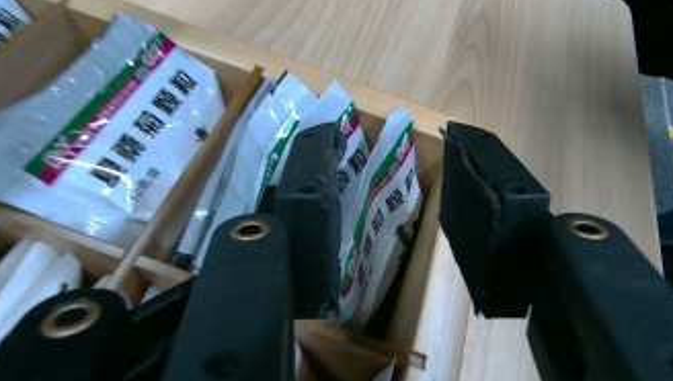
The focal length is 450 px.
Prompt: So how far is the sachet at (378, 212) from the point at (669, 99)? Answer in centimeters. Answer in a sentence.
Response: The 3D distance between the sachet at (378, 212) and the point at (669, 99) comes to 147.4 cm.

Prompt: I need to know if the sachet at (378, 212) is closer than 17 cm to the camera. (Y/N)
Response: Y

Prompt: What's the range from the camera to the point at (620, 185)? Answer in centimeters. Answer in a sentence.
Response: Relative to the camera, the point at (620, 185) sits at a depth of 23.8 cm.

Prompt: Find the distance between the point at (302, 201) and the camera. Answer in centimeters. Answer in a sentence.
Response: The camera is separated from the point at (302, 201) by 7.8 cm.

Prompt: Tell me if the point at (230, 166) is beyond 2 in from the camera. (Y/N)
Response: Y

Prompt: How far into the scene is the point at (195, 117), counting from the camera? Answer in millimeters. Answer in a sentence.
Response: The point at (195, 117) has a depth from the camera of 142 mm.

